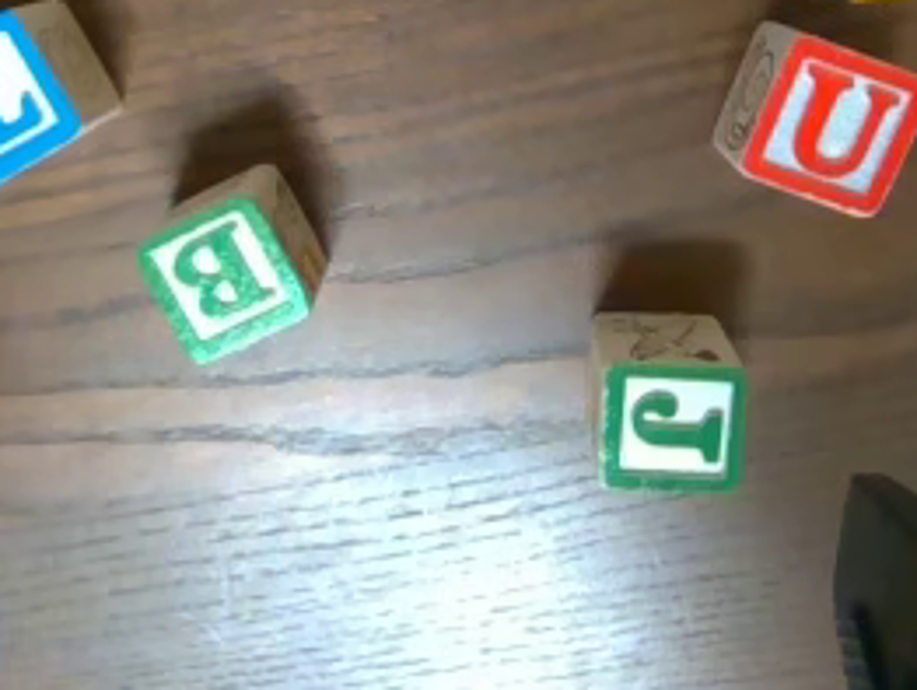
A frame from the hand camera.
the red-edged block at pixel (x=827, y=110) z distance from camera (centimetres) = 22.6
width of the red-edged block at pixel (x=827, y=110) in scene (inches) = 1.5
